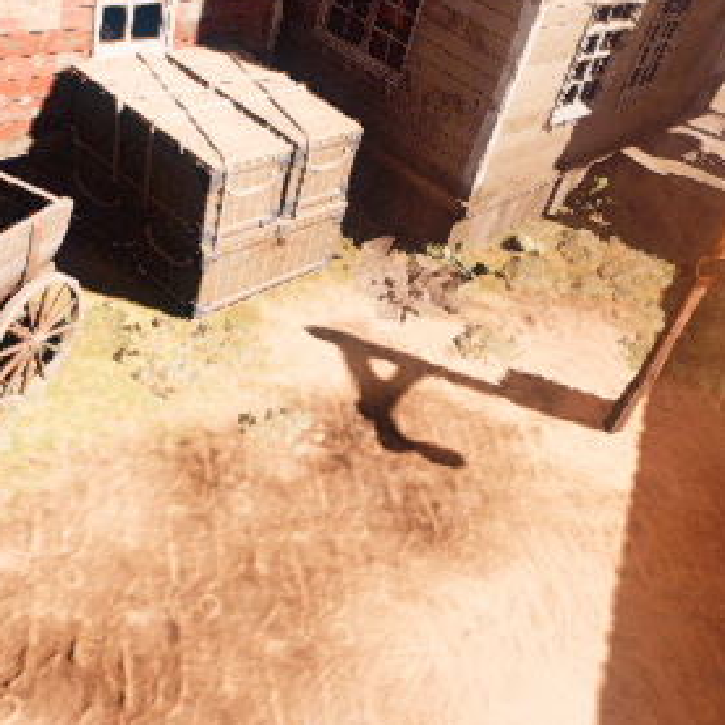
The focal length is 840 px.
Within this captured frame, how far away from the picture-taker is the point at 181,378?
7.94 metres

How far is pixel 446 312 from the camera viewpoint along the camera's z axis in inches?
385

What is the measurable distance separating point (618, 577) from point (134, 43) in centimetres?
709

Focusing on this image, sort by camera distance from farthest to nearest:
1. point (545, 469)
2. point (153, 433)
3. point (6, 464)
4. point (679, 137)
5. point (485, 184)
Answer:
point (679, 137) → point (485, 184) → point (545, 469) → point (153, 433) → point (6, 464)

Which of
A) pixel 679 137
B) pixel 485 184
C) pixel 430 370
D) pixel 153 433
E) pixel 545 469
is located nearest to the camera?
pixel 153 433

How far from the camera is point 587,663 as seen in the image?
659 centimetres

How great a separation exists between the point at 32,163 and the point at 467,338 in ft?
16.0

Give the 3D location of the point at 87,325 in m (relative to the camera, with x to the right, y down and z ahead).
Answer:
(-2.48, -0.35, 8.02)

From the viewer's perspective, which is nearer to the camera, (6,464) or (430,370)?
(6,464)

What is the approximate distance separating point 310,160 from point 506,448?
349cm

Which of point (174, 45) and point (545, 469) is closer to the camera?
point (545, 469)

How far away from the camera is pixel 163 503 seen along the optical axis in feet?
22.5

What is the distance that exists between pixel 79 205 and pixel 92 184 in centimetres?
39

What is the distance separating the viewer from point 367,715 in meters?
5.87

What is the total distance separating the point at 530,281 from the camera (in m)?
10.6

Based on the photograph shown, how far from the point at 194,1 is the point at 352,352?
4052 mm

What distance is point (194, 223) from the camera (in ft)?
26.1

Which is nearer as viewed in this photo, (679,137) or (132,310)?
(132,310)

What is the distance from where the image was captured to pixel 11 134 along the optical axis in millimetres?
8362

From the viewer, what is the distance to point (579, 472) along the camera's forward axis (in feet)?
27.0

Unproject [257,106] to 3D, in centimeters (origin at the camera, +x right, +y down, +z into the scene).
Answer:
(-101, -260, 856)

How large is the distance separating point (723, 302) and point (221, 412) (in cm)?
733

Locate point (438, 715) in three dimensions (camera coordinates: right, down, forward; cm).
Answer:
(57, 251, 599)
